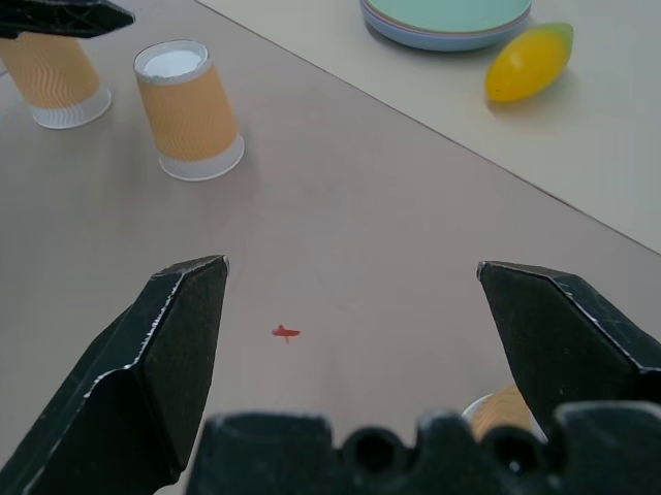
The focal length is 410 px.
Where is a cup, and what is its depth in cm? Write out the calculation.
Location: (200, 146)
Opposite edges: (165, 43), (210, 178)
Size in the image = sqrt((210 - 165)^2 + (178 - 43)^2) = 142 px
Physical size ≈ 10.3 cm
Distance from the camera = focal length * physical size / size in the image = 410 * 10.3 / 142 = 29.7 cm
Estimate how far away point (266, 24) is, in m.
0.493
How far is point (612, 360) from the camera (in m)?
0.061
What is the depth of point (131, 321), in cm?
6.4
